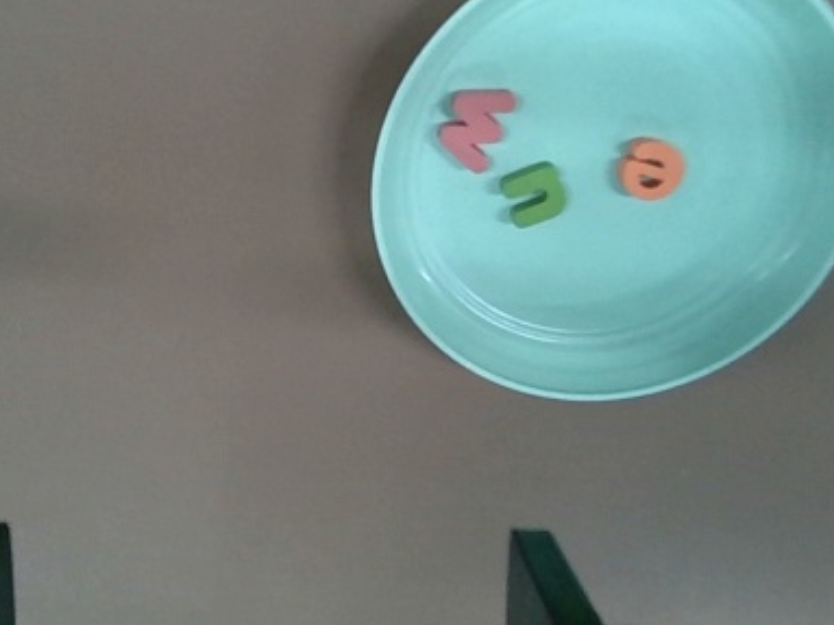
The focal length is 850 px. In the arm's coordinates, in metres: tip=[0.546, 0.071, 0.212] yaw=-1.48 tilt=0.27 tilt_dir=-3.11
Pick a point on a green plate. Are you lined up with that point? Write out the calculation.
Green plate: pixel (623, 369)
Where the gripper would land: (300, 189)
Gap right in the picture ≈ 0.144 m
Gap up in the picture ≈ -0.081 m
Picture right, in the arm's axes = (cos(yaw), sin(yaw)) = (cos(-1.48), sin(-1.48)) = (0.091, -0.996)
Picture up, in the arm's axes = (-sin(yaw), cos(yaw)) = (0.996, 0.091)
Move = gap right · picture right + gap up · picture up = 0.144 · (0.091, -0.996) + (-0.081) · (0.996, 0.091) = (-0.068, -0.151) m
New position = tip + move = (0.546, 0.071) + (-0.068, -0.151) = (0.478, -0.080) m
Distance to move = √((-0.068)² + (-0.151)²) = 0.166 m
Lined up (within 0.02 m)? 0.166 ≥ 0.02, so no
